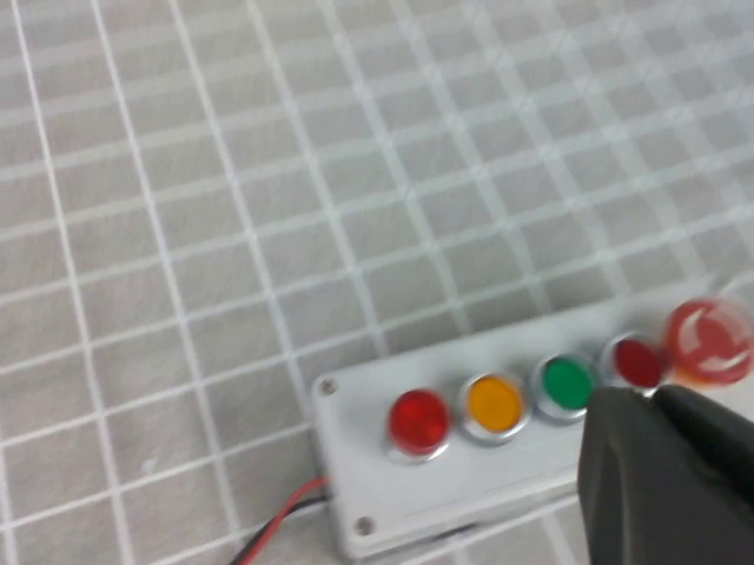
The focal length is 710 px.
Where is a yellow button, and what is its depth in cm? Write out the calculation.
Pixel: (493, 399)
Edges: (473, 385), (516, 422)
Span in the image = √((516 − 473)² + (422 − 385)²) = 57 px
Actual span ≈ 2.5 cm
Depth = focal length × actual span ÷ span in the image = 710 × 2.5 ÷ 57 = 31.1 cm
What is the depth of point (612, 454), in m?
0.099
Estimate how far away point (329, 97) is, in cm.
46.5
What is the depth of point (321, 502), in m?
0.352
